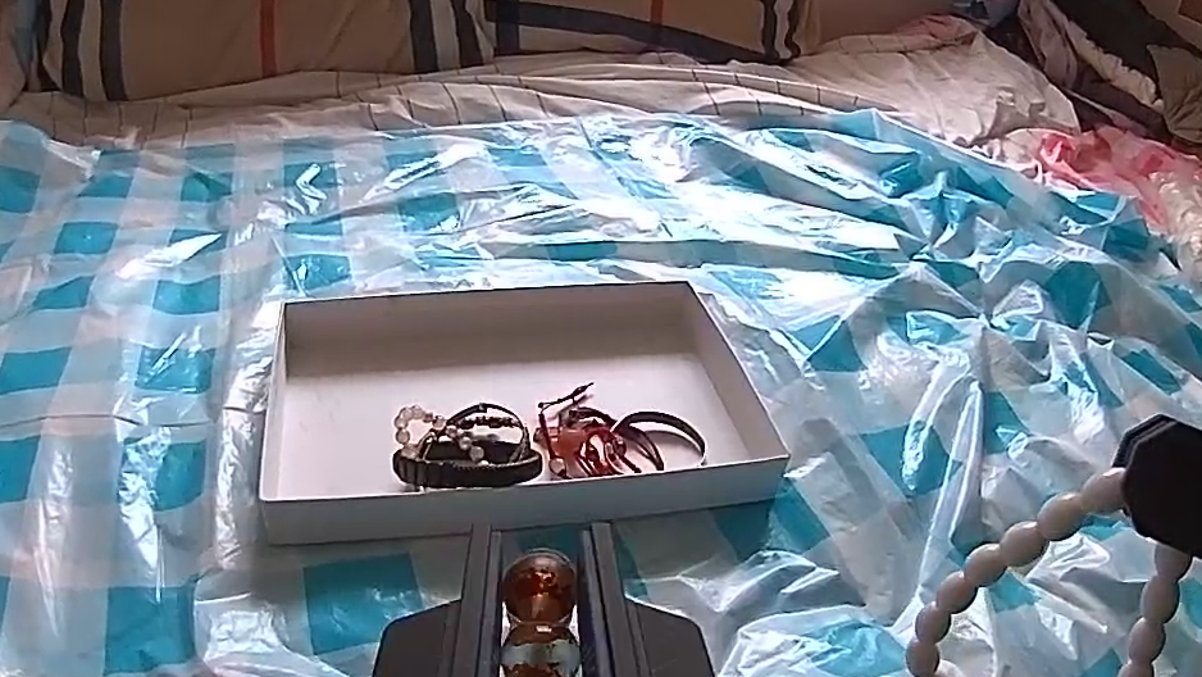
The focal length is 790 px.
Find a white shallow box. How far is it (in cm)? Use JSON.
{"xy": [650, 345], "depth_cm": 56.4}
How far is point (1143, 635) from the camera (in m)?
0.102
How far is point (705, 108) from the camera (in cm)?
96.4
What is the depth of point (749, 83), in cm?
100.6
